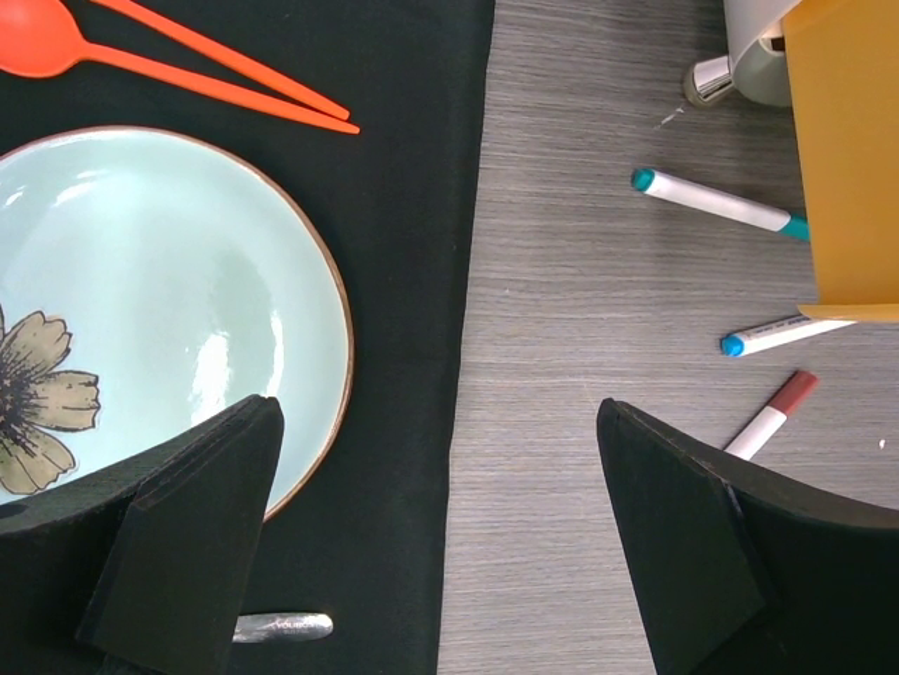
The camera is separated from the teal-capped marker at (x=648, y=182) by 30.1 cm.
The pale blue plate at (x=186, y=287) is positioned to the gripper's left.
The lateral correction needed for the teal-capped marker at (x=648, y=182) is to the right.
